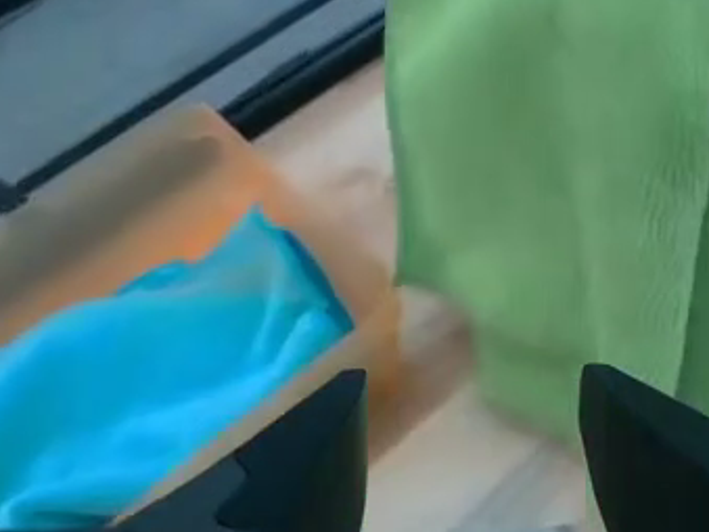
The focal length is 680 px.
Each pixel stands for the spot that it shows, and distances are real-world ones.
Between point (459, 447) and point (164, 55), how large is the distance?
2.024 meters

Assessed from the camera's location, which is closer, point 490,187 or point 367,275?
point 490,187

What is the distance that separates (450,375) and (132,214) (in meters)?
0.215

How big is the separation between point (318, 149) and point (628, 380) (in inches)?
13.92

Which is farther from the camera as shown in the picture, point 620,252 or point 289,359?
point 289,359

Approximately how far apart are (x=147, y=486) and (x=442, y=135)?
183mm

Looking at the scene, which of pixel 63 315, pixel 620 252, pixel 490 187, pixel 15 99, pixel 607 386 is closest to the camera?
pixel 607 386

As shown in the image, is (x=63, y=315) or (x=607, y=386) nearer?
(x=607, y=386)

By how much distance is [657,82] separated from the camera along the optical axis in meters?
0.157

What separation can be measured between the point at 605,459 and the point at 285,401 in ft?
0.593

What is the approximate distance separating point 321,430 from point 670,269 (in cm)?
13.5

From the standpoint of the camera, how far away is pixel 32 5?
246.4 centimetres

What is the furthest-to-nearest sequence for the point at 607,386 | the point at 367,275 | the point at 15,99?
the point at 15,99, the point at 367,275, the point at 607,386

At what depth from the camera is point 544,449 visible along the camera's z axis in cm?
28.5

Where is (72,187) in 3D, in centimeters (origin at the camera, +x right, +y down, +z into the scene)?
(-15.3, -4.3, 38.3)

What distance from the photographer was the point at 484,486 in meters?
0.282

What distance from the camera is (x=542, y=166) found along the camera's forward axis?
198mm

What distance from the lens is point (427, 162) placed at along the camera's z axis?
22.4 centimetres

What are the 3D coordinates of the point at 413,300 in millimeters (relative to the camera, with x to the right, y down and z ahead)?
(31, 18, 348)

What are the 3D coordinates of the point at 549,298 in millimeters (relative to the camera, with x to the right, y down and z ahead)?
(65, 11, 220)

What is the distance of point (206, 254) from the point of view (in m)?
0.392

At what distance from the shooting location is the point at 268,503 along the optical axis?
2.51 inches

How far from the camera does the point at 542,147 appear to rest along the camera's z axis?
194 mm
